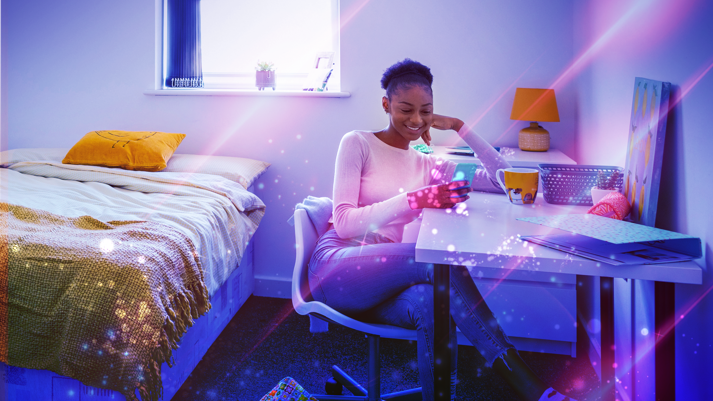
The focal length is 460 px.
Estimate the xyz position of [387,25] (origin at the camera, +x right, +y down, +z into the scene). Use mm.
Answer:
(173, -962, 2545)

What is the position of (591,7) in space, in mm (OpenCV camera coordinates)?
(1057, -869, 2080)

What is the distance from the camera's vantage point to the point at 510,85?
2.47 metres

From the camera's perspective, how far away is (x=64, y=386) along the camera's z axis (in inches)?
51.6

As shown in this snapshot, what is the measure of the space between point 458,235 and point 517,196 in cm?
47

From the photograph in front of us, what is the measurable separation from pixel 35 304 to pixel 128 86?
196 centimetres

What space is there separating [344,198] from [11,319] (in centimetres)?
98

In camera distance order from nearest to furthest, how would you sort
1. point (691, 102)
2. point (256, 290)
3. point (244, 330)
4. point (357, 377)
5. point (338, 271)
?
point (691, 102) → point (338, 271) → point (357, 377) → point (244, 330) → point (256, 290)

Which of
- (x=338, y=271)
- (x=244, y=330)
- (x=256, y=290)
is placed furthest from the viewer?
(x=256, y=290)

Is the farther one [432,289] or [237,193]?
[237,193]

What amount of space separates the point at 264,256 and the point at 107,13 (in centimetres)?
178

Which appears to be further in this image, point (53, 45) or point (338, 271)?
point (53, 45)

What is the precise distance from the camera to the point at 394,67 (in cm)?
166

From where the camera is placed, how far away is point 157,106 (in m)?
2.84

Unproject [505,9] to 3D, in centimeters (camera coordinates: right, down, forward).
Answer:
(78, -100, 243)

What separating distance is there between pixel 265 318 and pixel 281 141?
1.01 meters

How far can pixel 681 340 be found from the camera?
1.11m

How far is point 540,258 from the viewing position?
0.87 meters

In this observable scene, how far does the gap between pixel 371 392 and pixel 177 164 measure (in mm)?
1607

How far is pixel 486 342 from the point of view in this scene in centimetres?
112

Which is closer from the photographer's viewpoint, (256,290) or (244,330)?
(244,330)

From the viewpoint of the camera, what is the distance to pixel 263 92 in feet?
8.79

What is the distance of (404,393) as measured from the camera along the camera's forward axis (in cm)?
166
